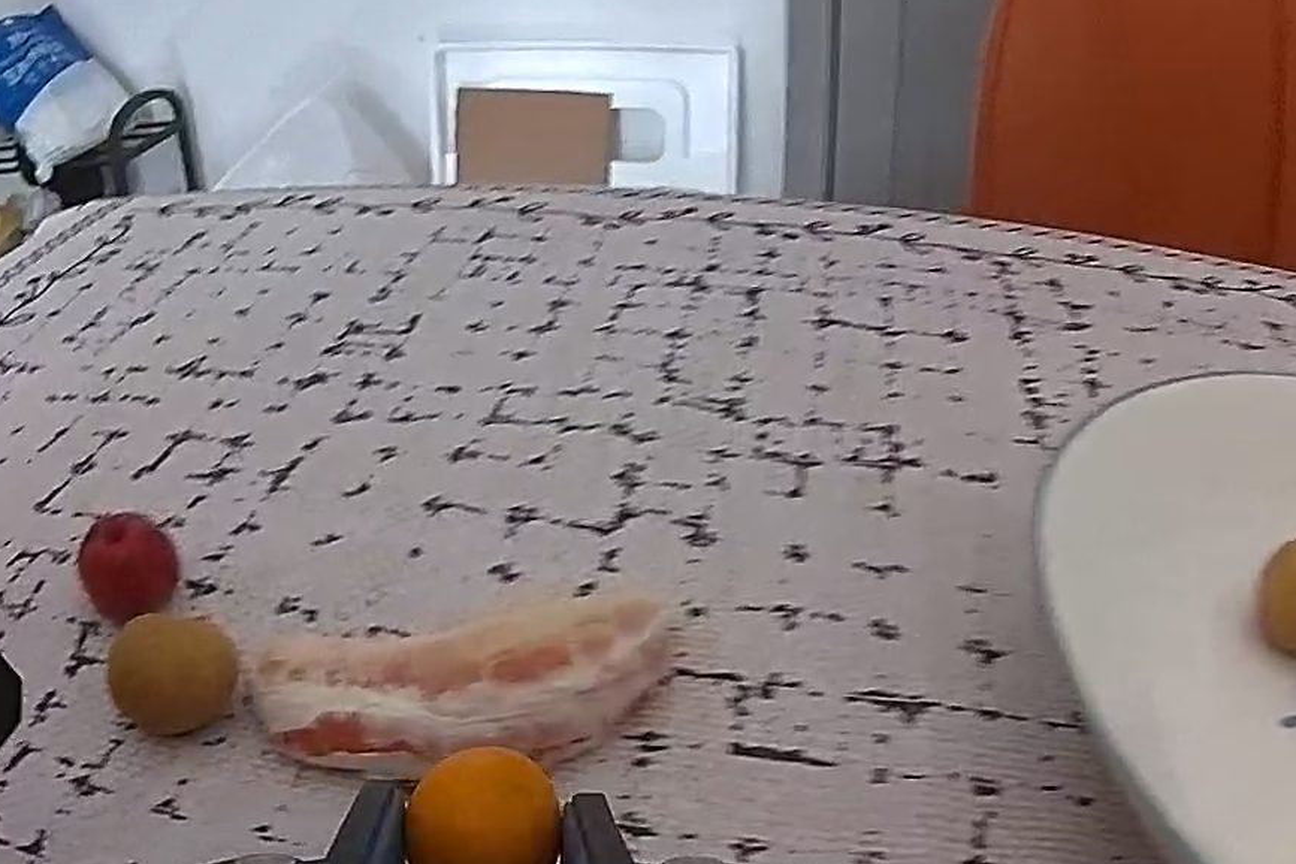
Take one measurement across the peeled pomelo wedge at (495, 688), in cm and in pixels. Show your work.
Real span ≈ 8.2 cm
Edges: (259, 723), (670, 663)
Apparent span = √((670 − 259)² + (723 − 663)²) = 415 px
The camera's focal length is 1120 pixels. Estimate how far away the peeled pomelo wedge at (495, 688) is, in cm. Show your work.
Distance = focal length × real span ÷ apparent span = 1120 × 8.2 ÷ 415 = 22.1 cm
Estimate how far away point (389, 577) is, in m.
0.26
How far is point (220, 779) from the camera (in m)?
0.22
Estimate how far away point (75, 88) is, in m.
1.67
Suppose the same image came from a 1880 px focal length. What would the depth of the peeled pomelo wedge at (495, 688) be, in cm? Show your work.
Distance = focal length × real span ÷ apparent span = 1880 × 8.2 ÷ 415 = 37.1 cm
